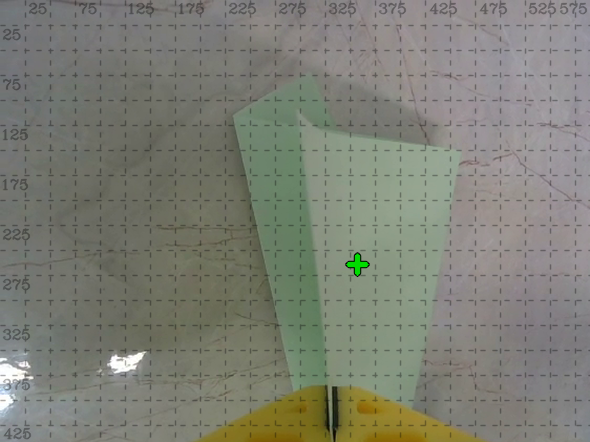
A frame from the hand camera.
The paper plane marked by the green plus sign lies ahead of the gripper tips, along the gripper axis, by 44 millimetres.
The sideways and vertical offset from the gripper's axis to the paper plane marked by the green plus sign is 8 millimetres to the right and 14 millimetres up.
